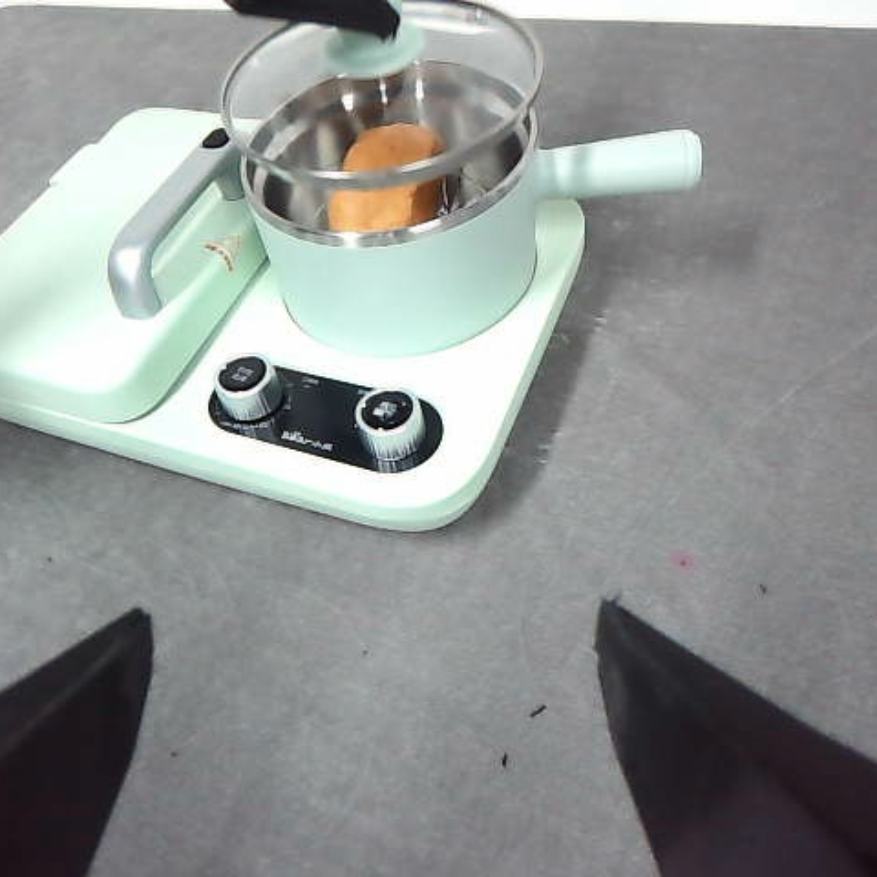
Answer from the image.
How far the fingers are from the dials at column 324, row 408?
31.8 cm
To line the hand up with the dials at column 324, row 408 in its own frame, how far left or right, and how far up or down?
left 2.6 cm; down 7.2 cm
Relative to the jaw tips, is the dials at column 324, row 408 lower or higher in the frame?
higher
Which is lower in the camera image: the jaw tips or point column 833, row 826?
point column 833, row 826
